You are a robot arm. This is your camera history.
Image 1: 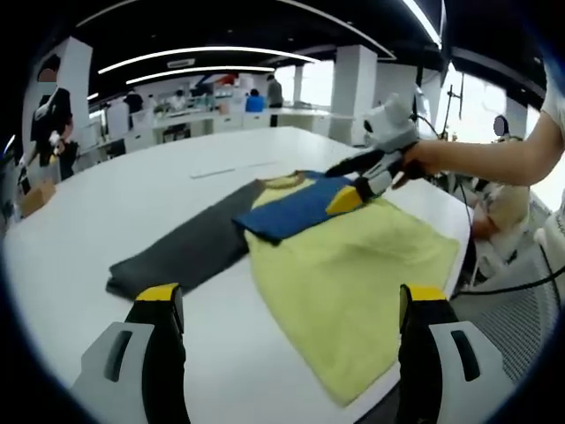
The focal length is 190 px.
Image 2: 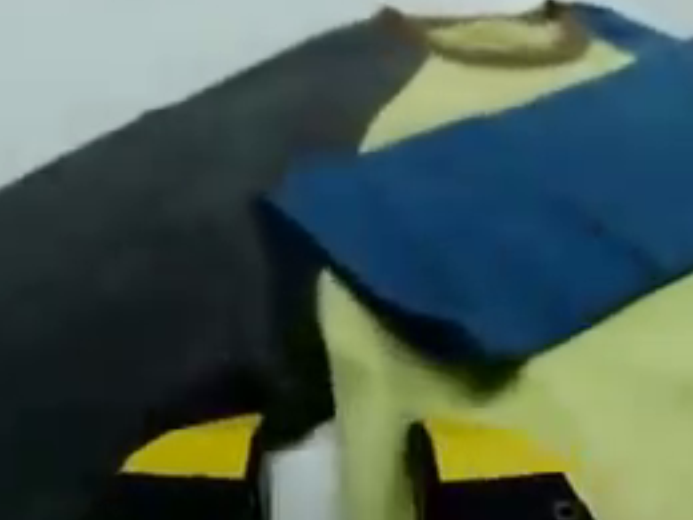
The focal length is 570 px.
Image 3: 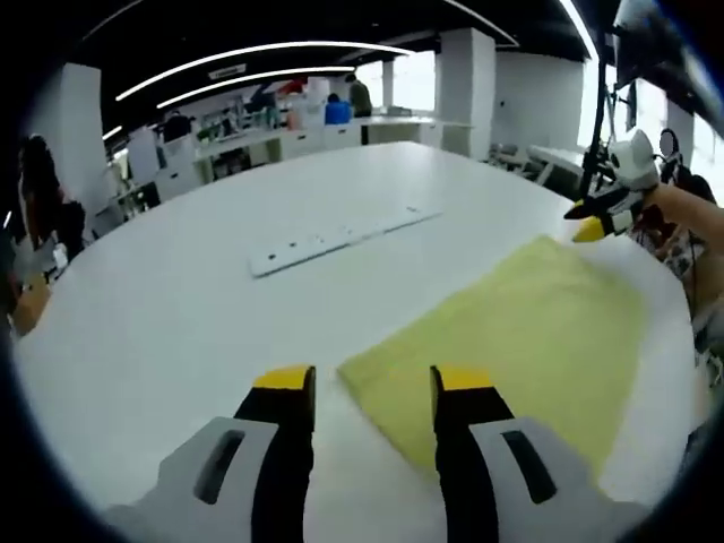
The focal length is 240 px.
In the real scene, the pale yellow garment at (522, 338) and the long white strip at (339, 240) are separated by twenty-five centimetres, point to point.
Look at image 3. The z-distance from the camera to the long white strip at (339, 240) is thirty-two centimetres.
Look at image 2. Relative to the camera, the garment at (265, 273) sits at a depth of sixteen centimetres.
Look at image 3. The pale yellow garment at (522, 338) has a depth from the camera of eighteen centimetres.
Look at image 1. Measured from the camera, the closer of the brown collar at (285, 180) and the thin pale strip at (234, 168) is the brown collar.
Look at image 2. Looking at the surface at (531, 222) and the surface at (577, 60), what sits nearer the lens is the surface at (531, 222).
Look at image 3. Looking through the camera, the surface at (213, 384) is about fifteen centimetres away.
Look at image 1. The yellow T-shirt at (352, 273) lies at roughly twenty-four centimetres from the camera.
